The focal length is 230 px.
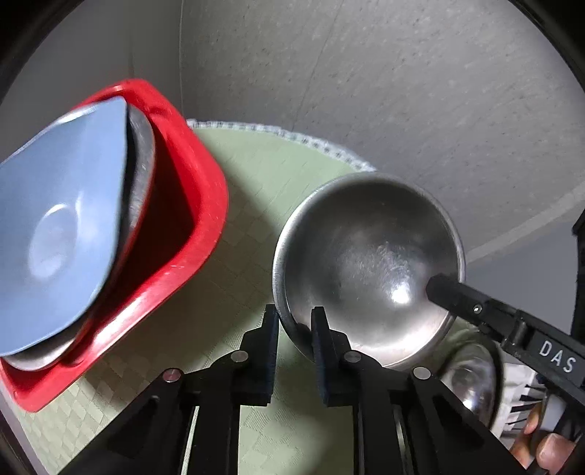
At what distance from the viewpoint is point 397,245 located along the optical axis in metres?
0.141

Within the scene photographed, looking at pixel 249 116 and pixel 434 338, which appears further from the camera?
pixel 249 116

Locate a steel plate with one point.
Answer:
[141, 168]

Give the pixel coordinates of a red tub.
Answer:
(190, 205)

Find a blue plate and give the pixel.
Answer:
[62,219]

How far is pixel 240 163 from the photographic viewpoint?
21.2 cm

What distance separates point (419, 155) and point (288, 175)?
0.678m

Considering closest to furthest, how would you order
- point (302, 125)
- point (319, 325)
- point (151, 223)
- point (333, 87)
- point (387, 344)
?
point (319, 325) < point (387, 344) < point (151, 223) < point (333, 87) < point (302, 125)

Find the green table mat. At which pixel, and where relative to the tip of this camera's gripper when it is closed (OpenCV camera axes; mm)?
(249, 227), offset (-35, -57, 63)

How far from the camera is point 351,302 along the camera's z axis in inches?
5.73

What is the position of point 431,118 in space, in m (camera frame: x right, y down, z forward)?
(0.433, -0.413, 0.510)

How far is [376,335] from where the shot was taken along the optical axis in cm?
13.7

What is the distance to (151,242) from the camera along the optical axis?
0.563ft

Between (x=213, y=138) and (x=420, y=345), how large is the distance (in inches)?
10.45

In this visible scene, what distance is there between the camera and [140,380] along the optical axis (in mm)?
136

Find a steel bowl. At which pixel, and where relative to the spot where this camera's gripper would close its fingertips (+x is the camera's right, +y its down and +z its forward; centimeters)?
[369, 263], offset (5.3, -2.8, 1.5)

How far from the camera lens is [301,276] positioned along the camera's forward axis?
0.451 feet

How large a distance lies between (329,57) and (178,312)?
731 mm

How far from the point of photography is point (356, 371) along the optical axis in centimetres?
6.9

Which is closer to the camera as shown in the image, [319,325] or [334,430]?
[319,325]

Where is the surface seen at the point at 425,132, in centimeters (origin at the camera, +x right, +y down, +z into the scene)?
(43.1, -38.8, 56.4)

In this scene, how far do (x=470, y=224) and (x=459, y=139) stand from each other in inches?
16.80
